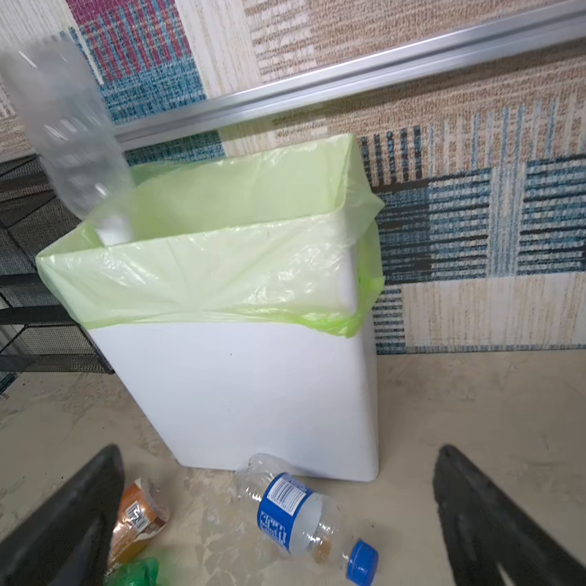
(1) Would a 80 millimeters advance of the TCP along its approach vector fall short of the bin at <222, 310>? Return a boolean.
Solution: True
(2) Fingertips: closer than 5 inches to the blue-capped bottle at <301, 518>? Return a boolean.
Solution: False
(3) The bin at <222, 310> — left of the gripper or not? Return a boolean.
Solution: True
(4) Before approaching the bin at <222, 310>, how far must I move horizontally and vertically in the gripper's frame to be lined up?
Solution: Left by 45 millimeters, then down by 67 millimeters
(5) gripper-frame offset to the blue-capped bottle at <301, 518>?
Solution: Right by 23 millimeters, then down by 258 millimeters, then forward by 137 millimeters
